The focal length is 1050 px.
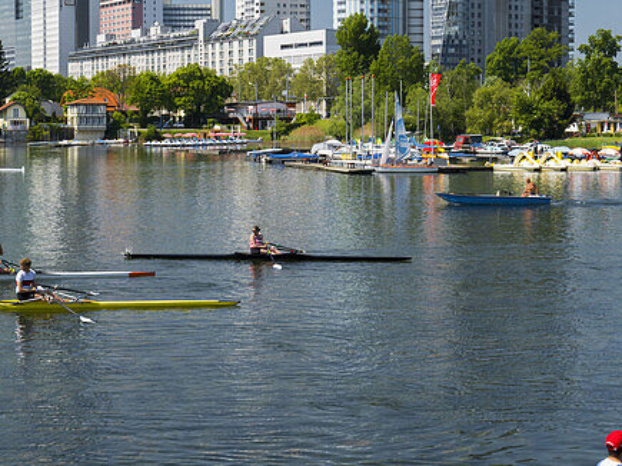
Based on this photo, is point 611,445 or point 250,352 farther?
point 250,352

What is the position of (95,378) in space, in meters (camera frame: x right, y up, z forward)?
(-5.96, -3.98, 29.23)

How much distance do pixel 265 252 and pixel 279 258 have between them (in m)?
0.79

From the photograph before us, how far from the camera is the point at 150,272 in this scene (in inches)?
1840

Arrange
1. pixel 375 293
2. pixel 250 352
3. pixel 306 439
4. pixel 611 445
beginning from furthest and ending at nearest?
pixel 375 293 > pixel 250 352 > pixel 306 439 > pixel 611 445

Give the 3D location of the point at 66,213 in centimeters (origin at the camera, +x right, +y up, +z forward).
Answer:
(-1784, 142, 7645)

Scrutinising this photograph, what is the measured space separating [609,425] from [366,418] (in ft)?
18.4

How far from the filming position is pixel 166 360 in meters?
31.1

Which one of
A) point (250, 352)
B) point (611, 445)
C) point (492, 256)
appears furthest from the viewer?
point (492, 256)

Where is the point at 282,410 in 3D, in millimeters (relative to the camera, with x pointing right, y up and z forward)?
(-703, -4310, 25934)

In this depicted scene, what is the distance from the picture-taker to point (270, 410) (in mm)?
25898

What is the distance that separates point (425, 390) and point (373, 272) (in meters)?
20.9

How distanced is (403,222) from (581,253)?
1811 cm

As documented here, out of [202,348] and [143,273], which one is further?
[143,273]

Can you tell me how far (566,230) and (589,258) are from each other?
509 inches

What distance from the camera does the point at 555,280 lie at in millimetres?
46793

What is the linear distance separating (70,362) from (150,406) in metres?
5.76

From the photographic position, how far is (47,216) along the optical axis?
7420 centimetres

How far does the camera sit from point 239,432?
79.0 feet

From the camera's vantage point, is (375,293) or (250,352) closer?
(250,352)

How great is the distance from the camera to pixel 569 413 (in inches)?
1022

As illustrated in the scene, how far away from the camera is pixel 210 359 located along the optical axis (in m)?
31.2

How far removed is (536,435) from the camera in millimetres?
24290
